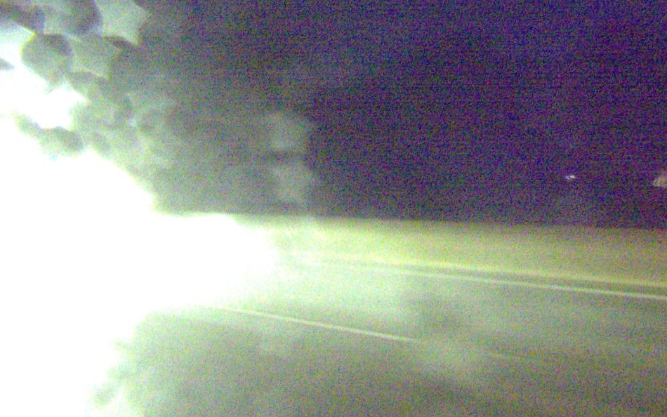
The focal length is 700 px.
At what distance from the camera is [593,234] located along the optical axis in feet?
35.5

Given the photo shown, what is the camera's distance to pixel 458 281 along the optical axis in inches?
416

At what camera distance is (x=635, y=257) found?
1043 cm

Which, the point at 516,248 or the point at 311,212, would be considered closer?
the point at 516,248

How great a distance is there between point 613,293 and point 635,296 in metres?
0.32

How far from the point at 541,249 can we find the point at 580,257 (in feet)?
2.11

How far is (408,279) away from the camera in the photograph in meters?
11.4

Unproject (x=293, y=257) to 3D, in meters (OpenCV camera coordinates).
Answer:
(-0.83, 0.99, 14.85)

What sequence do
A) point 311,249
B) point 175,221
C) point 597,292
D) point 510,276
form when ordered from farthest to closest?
point 175,221 > point 311,249 > point 510,276 > point 597,292

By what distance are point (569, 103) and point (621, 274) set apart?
1449 inches

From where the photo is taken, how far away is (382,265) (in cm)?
1314

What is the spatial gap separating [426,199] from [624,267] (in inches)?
148

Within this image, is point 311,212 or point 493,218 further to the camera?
point 311,212

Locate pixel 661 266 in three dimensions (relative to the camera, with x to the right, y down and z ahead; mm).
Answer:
(4717, 805, 10146)

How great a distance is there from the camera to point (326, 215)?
14.7 m

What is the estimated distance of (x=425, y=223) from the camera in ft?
42.5

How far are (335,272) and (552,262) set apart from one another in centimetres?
444

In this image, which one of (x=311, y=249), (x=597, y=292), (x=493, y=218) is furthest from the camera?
(x=311, y=249)

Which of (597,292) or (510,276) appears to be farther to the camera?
(510,276)

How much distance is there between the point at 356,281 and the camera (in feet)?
44.8

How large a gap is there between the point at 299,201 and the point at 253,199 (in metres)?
1.37

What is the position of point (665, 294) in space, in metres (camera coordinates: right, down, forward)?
(4.55, 1.14, 9.67)

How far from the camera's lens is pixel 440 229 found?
501 inches
